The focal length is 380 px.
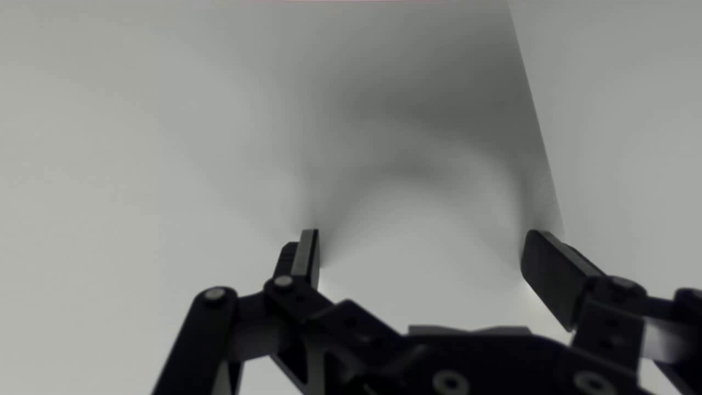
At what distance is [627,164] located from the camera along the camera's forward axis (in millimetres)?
297

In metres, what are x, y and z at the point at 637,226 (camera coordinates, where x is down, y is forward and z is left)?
(0.023, 0.289, -0.225)

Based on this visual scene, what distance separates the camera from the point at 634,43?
0.32 metres

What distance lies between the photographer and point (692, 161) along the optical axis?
298 millimetres

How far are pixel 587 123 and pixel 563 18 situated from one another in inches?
3.77

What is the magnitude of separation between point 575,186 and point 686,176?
0.279 ft

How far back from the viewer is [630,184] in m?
0.29

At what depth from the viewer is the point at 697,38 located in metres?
0.31

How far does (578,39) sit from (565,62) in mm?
23

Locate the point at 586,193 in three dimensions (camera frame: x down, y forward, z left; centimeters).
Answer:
(-0.2, 29.6, -19.0)

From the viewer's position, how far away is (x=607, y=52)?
31.7 centimetres

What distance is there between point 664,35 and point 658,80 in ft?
0.13

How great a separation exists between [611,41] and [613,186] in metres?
0.13

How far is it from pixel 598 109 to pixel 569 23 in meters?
0.08

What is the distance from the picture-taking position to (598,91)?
315mm

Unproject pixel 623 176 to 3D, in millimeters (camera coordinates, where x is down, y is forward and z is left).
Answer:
(-16, 296, -219)

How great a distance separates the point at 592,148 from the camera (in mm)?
304

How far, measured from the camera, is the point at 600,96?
12.34 inches
